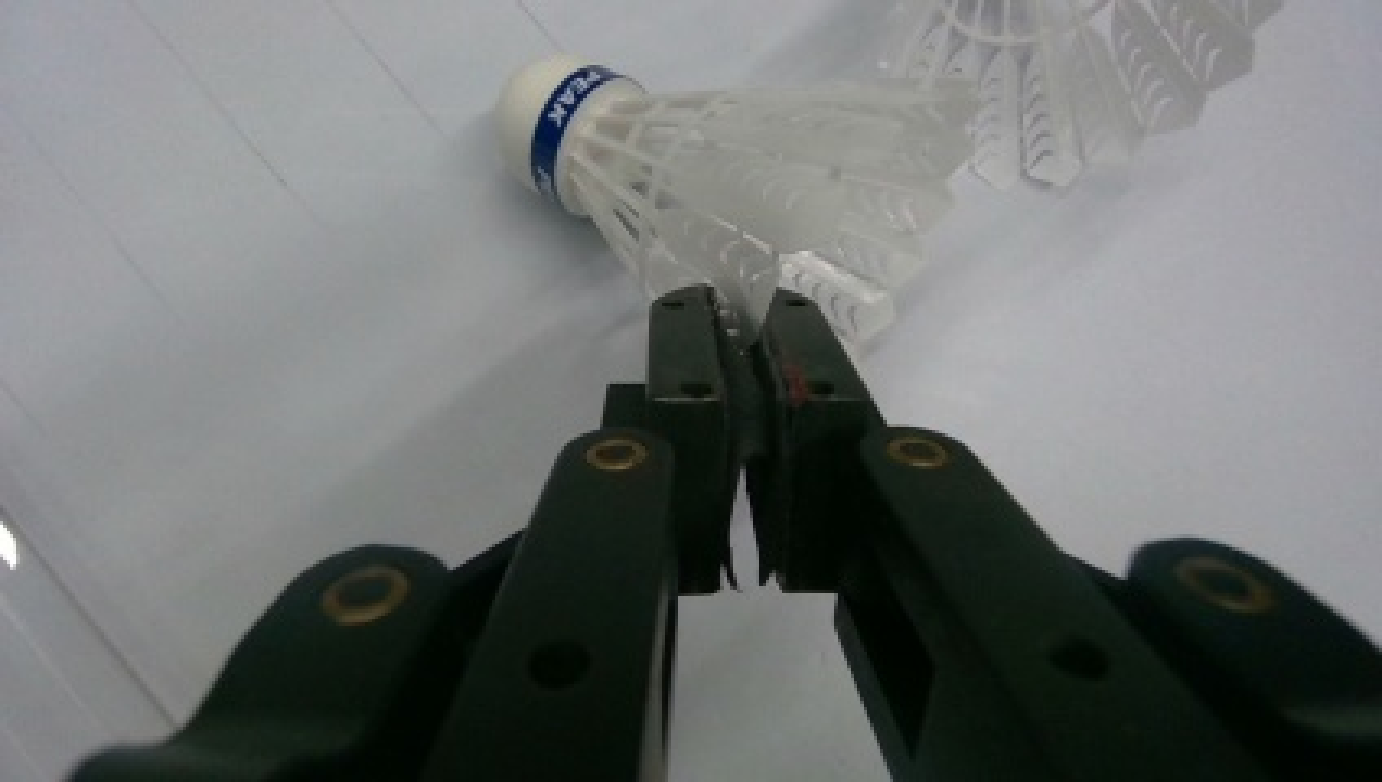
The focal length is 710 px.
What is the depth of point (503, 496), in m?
0.131
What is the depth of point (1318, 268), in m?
0.162
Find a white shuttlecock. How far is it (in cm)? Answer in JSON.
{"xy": [754, 190], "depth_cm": 11.2}
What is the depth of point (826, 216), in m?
0.116
